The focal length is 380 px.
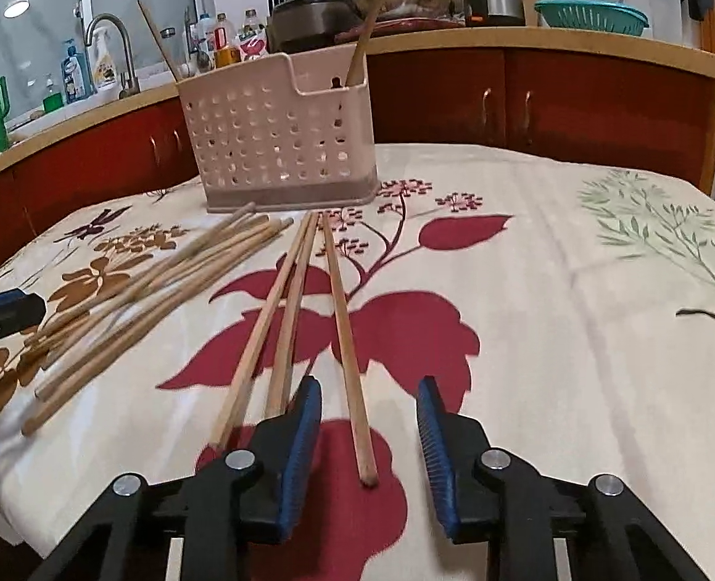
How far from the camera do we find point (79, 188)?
713mm

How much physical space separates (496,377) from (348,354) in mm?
67

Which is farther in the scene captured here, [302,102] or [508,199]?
[508,199]

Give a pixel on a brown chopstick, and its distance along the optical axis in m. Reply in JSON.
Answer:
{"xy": [347, 346], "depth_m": 0.175}

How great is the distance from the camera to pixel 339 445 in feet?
0.446

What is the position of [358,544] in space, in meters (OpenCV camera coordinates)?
(0.000, 0.080, 0.101)

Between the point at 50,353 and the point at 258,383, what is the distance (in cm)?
18.2

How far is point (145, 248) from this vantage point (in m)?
0.333

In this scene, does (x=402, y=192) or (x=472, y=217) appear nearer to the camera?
(x=472, y=217)

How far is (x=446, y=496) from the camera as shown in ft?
0.237

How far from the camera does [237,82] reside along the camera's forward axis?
0.288 meters

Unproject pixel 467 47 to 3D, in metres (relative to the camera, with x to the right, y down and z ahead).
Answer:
(0.200, -0.454, 0.582)

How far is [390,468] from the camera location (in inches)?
4.93

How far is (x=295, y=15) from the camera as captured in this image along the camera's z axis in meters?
0.977

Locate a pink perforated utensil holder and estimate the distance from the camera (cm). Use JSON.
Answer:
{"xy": [277, 137], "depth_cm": 31.3}

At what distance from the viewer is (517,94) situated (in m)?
0.575

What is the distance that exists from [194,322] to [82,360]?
0.262ft

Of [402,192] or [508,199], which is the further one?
[402,192]

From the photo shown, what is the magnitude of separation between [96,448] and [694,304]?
337mm
